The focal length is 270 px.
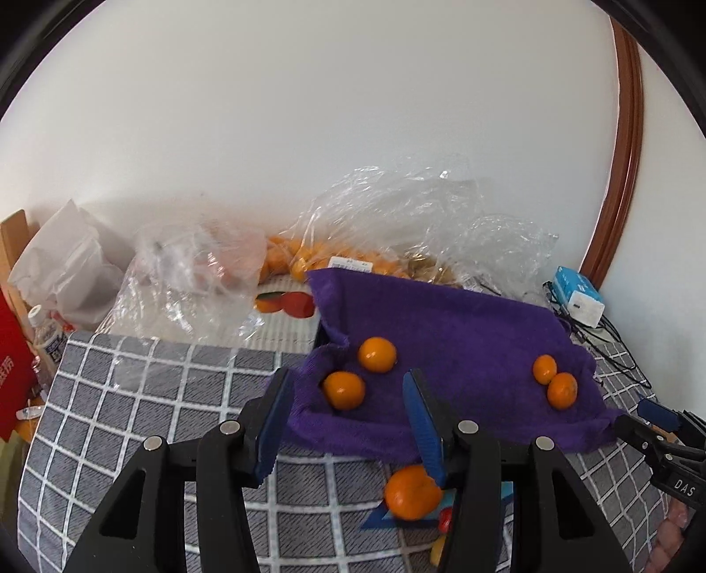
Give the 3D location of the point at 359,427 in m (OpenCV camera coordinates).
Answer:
(0.007, 0.079, 0.165)

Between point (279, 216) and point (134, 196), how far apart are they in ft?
0.93

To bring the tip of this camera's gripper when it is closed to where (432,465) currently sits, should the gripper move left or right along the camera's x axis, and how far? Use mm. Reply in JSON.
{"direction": "right", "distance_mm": 26}

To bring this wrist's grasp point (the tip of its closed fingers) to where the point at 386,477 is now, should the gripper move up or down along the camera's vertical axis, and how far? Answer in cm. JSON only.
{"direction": "down", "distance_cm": 8.9}

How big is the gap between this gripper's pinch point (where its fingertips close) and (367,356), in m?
0.10

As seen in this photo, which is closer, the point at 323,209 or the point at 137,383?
the point at 137,383

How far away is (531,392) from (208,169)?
0.54 meters

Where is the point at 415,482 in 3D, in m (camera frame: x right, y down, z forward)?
(0.043, 0.113, 0.143)

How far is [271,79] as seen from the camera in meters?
0.28

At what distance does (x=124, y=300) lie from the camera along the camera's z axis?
21.1cm

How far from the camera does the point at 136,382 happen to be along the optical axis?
0.601 feet

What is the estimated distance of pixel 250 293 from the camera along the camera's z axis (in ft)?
0.80

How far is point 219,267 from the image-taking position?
268mm

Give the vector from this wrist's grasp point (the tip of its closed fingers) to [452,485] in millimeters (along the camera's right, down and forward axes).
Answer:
(30, 16, -70)

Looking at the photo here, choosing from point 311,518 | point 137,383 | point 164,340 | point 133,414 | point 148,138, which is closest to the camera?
point 311,518

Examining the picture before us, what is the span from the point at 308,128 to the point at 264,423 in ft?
1.30

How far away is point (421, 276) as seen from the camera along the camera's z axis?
0.37 metres

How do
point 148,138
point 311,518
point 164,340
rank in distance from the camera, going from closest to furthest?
point 311,518, point 164,340, point 148,138

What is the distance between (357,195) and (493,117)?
28.9 cm

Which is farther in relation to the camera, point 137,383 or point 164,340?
point 164,340

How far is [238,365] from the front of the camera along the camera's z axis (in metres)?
0.23

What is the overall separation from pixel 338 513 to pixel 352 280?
24.6cm

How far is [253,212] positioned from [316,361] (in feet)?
0.97

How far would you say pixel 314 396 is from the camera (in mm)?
178

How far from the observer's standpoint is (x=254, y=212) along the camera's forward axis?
0.40m

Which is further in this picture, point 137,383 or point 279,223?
point 279,223

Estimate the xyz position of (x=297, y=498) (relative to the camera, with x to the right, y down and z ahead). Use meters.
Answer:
(-0.035, 0.130, 0.147)
